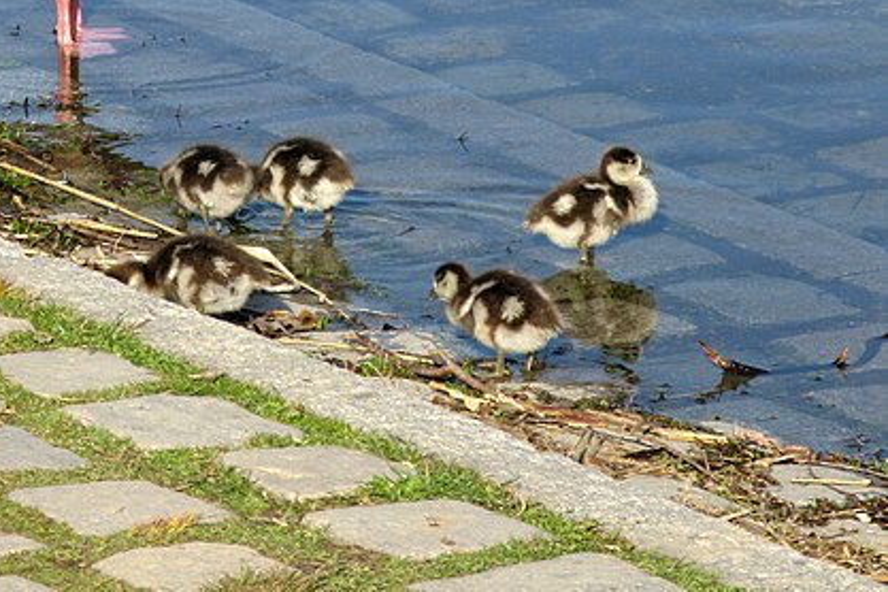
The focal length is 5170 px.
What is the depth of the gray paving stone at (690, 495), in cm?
1248.4
